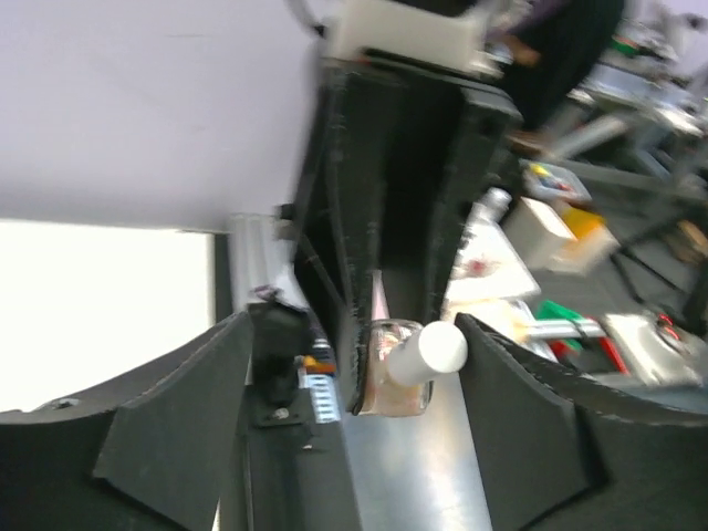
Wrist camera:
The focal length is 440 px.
Please state where the bottle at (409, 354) is relative to the camera as three numbers (x, y, z) in cm, using axes x right, y down, z forward.
=> (1.8, 2.7, 14.4)
